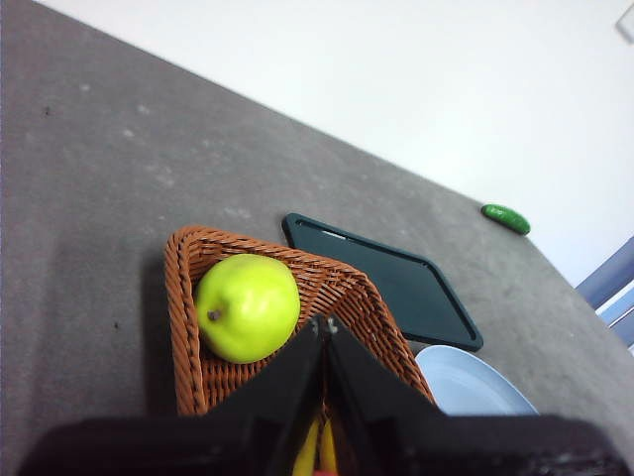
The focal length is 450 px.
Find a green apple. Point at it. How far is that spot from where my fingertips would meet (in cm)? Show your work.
Where the fingertips would meet: at (328, 346), depth ~ 12.3 cm
Green apple: at (249, 308), depth ~ 28.1 cm
Ahead = object depth - fingertip depth = 28.1 - 12.3 = 15.8 cm
Right of the fingertips ~ -4.8 cm
Down from the fingertips ~ 1.4 cm
Total distance = sqrt(ahead**2 + right**2 + down**2) = sqrt(15.8**2 + (-4.8)**2 + 1.4**2) = 16.6 cm
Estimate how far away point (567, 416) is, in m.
0.570
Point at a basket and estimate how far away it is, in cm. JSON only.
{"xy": [189, 328], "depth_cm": 25.4}
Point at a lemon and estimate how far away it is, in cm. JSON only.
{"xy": [309, 453], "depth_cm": 10.3}
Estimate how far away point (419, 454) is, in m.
0.052
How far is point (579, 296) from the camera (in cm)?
100.1
